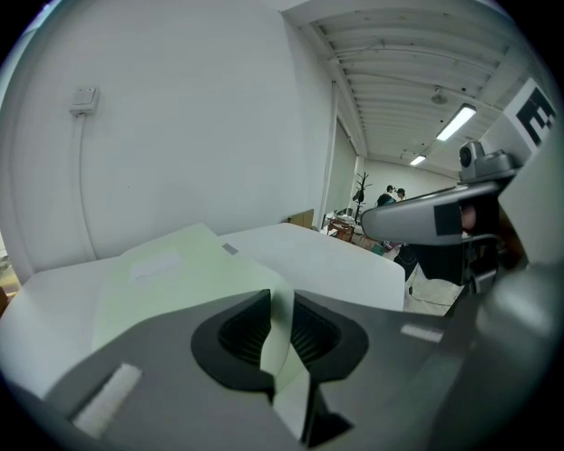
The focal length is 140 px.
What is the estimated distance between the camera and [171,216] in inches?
16.37

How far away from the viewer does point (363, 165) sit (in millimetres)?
4137

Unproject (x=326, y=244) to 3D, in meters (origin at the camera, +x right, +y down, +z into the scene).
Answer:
(0.190, 0.083, 0.561)

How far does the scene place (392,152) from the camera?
344.5 cm

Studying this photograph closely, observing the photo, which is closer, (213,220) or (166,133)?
(166,133)

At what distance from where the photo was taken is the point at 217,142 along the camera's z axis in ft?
1.558

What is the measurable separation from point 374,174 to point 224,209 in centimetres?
505.1

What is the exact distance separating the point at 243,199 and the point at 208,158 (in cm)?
26.4

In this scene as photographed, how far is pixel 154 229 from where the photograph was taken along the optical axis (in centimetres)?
37.3

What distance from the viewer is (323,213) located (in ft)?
5.616

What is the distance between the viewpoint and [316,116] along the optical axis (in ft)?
3.470

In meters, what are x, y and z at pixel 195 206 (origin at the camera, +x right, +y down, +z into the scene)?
(-0.344, -0.074, 0.482)

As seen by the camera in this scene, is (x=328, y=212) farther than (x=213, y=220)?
Yes

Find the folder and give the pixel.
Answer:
[172, 266]

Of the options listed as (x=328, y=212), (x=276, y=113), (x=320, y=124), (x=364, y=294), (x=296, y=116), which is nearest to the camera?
(x=364, y=294)

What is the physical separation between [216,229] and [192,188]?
0.209 meters

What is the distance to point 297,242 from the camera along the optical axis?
561 millimetres

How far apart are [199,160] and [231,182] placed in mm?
177
